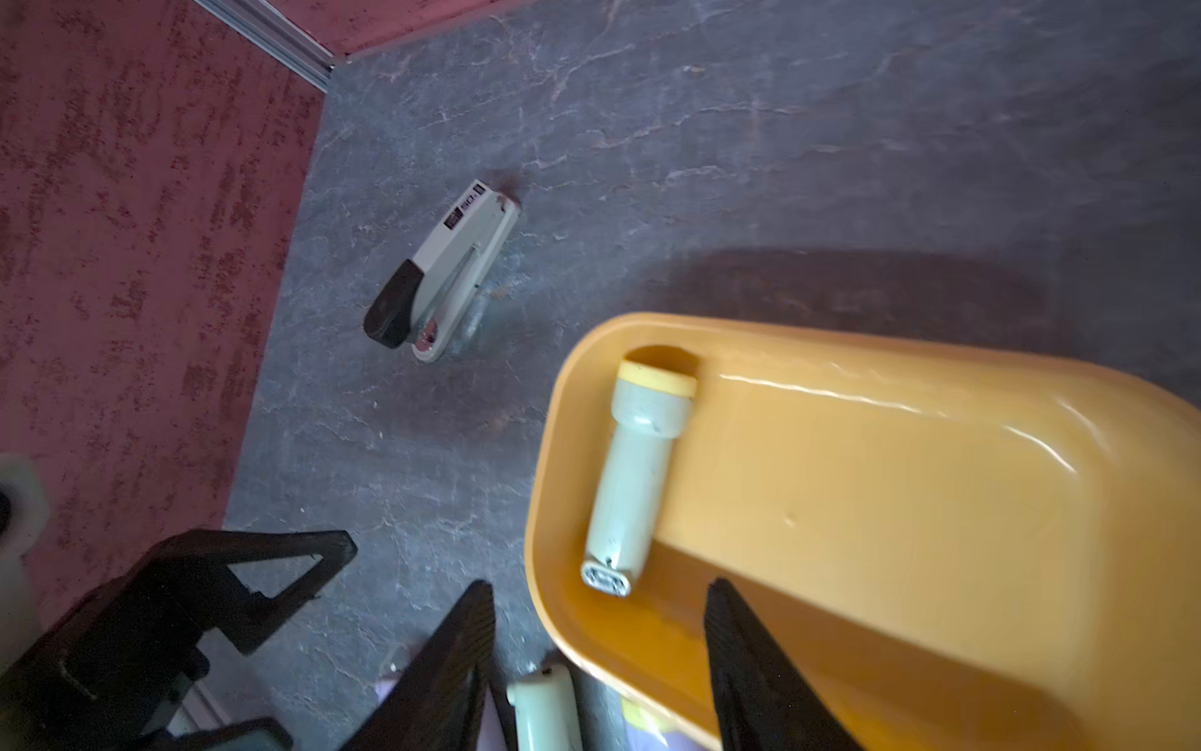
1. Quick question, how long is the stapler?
5.5 inches.
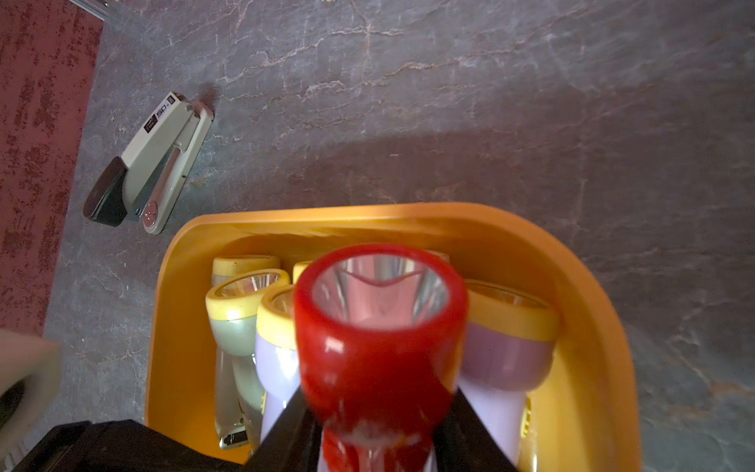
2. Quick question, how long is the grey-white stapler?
5.5 inches.
